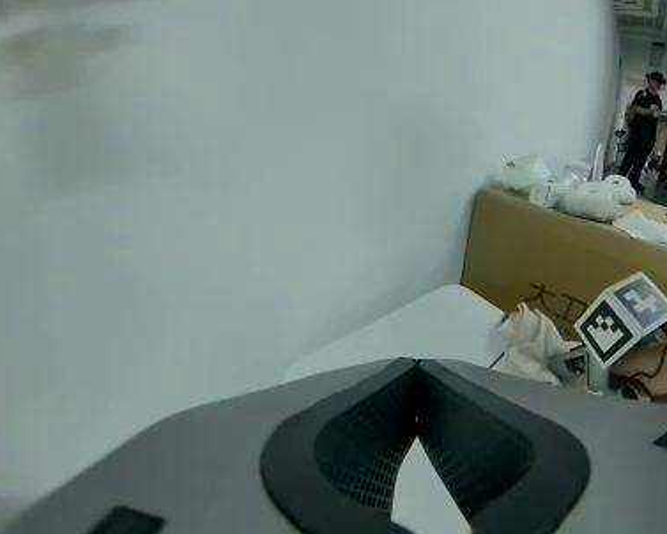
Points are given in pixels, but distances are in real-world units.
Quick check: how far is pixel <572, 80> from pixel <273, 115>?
approx. 1.593 metres
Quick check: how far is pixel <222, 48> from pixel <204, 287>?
approx. 0.318 metres
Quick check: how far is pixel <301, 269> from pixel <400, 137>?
approx. 0.309 metres
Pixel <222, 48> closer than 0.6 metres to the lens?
yes
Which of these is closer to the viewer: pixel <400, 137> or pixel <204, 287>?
pixel <204, 287>
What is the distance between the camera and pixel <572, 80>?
approx. 0.809 metres
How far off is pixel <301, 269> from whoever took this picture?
approx. 0.473 metres
